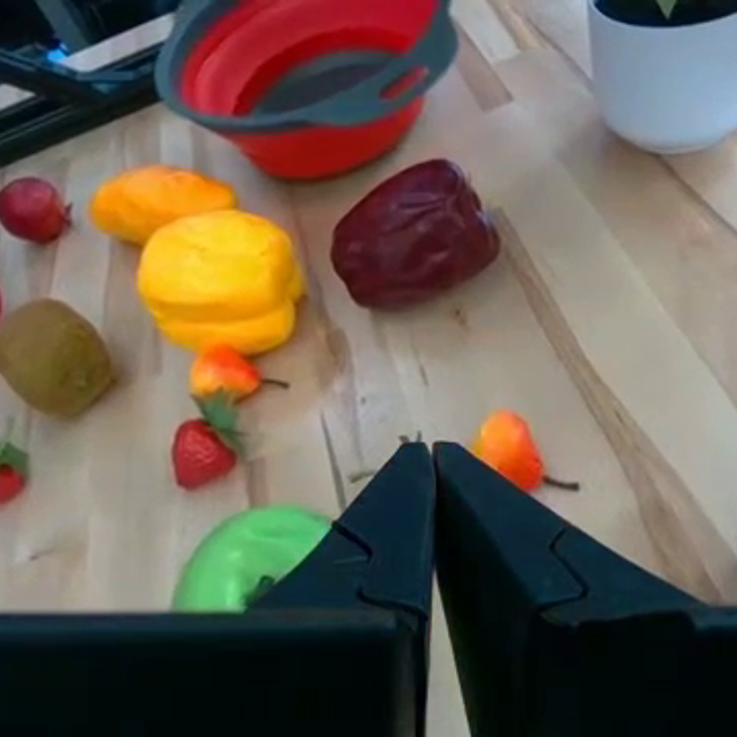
the green apple @ column 252, row 559 left/right of gripper	left
TCP approach offset of the green apple @ column 252, row 559 (cm)	9.6
axial distance tip to the small orange fruit @ column 506, row 447 (cm)	14.7
the small orange fruit @ column 506, row 447 L-R distance from jaws (cm)	right 4.1
